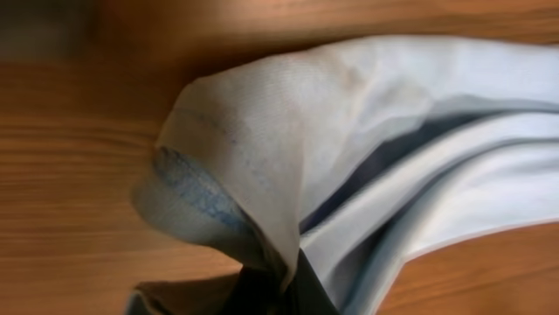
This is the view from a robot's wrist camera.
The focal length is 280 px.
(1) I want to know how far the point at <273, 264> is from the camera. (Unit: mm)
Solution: 80 mm.
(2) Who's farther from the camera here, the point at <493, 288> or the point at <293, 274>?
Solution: The point at <493, 288>.
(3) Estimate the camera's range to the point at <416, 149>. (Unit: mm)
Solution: 182 mm.
